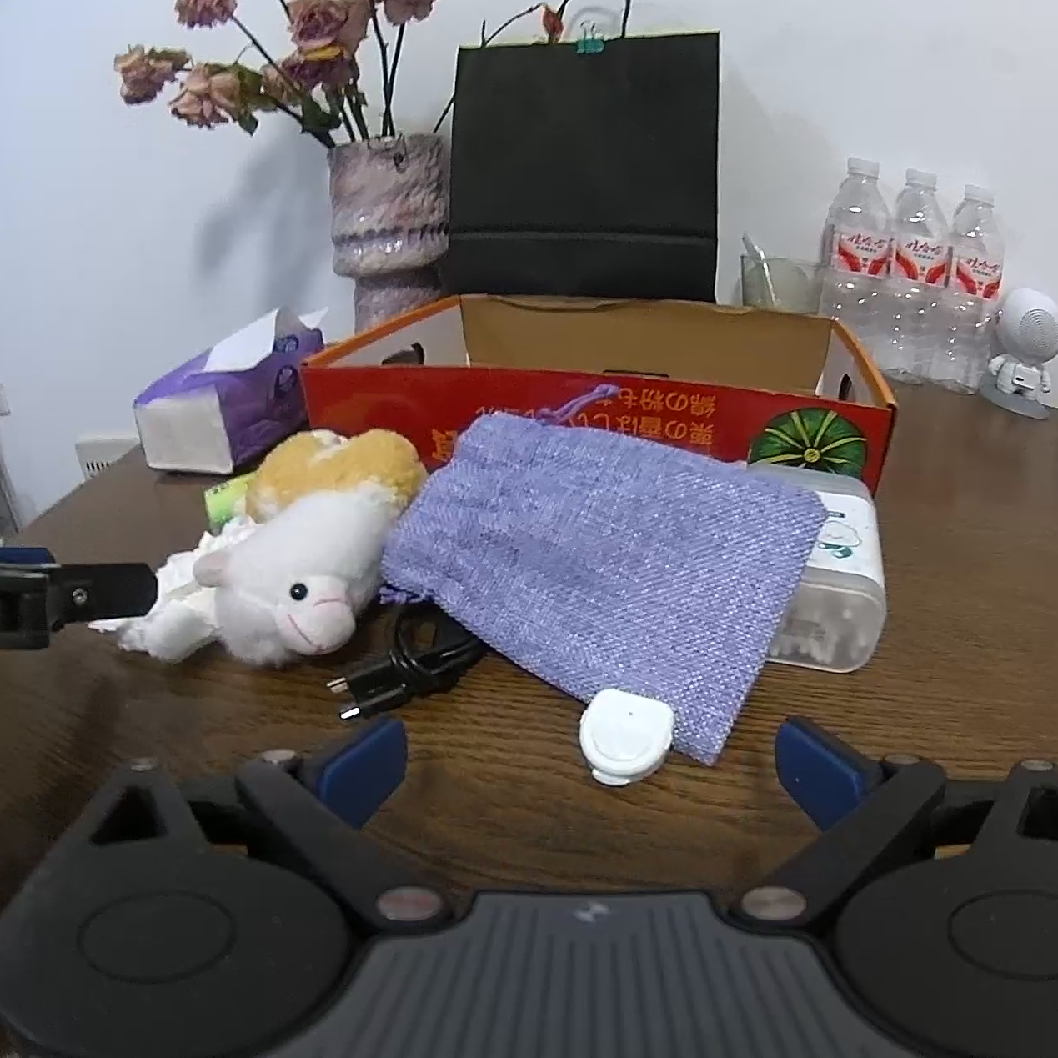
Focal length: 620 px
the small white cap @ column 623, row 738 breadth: 27mm
